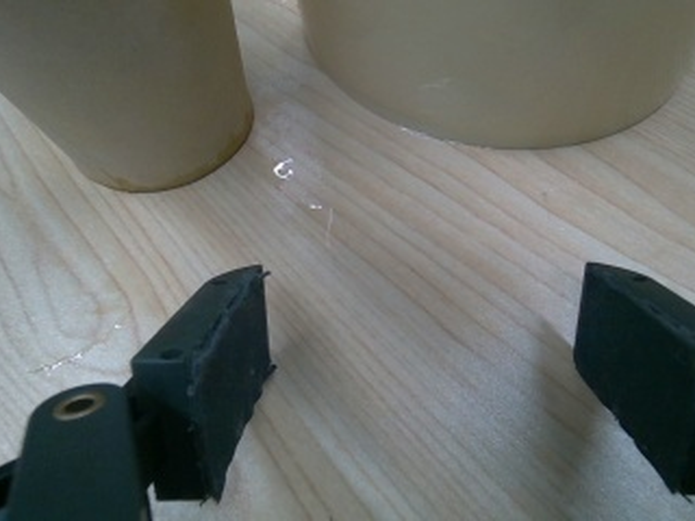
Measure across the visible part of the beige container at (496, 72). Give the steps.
Real span ~ 10.2 cm
Opposite edges: (331, 73), (683, 73)
Span in the image = 683 - 331 = 352 px
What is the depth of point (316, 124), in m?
0.14
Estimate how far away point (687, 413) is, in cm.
6.3
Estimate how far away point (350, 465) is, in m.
0.09
